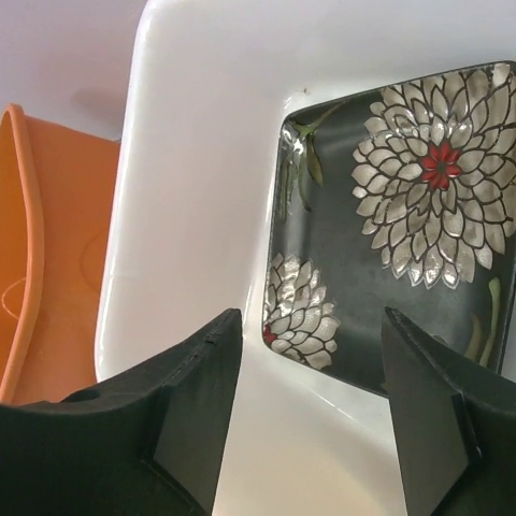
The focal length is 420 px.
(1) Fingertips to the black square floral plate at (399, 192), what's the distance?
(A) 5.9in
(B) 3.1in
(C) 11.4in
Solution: (A)
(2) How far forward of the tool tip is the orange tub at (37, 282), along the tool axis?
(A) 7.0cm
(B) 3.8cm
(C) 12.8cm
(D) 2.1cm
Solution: (C)
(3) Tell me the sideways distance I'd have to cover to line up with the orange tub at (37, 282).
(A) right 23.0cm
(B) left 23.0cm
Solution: (B)
